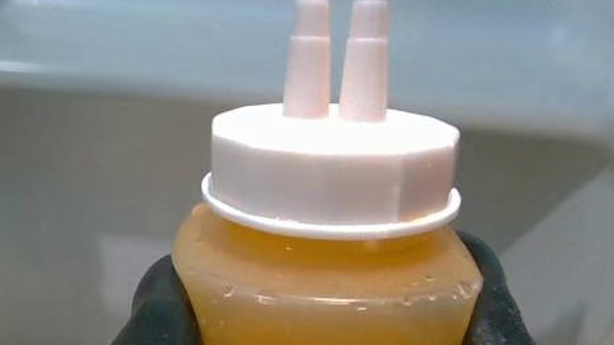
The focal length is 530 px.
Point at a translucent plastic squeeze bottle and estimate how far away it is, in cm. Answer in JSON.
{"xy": [331, 281], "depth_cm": 6.1}
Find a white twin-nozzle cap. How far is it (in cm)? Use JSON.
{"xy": [357, 167], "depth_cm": 6.0}
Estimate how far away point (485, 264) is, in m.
0.076
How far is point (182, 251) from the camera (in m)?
0.073
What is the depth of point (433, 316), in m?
0.063
